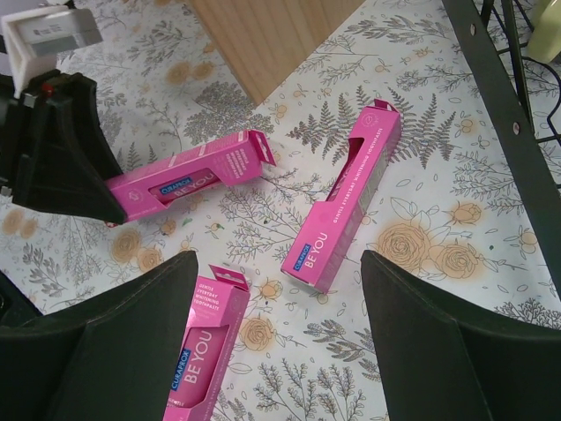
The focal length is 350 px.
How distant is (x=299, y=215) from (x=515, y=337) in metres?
0.269

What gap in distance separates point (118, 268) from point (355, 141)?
0.280m

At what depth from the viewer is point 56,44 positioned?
23.7cm

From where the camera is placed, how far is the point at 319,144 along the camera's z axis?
344 millimetres

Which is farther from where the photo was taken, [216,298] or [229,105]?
[229,105]

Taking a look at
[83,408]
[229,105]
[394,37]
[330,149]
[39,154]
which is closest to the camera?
[83,408]

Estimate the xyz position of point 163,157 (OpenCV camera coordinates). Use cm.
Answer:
(-13.9, -6.3, 41.3)

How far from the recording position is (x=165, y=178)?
31.1cm

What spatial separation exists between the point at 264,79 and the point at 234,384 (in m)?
0.298

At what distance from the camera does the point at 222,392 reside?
0.286 meters

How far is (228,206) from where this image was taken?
1.161 ft

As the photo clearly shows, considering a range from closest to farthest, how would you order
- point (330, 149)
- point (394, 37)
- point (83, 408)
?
point (83, 408) < point (330, 149) < point (394, 37)

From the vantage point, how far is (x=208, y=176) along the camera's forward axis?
1.043 feet

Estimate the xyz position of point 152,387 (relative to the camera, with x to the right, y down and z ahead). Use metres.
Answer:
(-0.037, 0.051, 0.098)

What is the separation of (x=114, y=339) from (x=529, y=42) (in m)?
0.308

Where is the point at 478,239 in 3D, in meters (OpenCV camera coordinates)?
(0.151, 0.022, 0.262)

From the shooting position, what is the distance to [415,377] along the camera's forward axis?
89 millimetres

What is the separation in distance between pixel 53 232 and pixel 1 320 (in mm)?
117

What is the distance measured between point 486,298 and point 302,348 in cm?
14.2

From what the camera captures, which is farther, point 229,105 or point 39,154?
point 229,105

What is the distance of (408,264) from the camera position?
27.3cm

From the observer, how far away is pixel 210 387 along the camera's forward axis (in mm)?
275

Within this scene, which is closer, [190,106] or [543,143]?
[543,143]
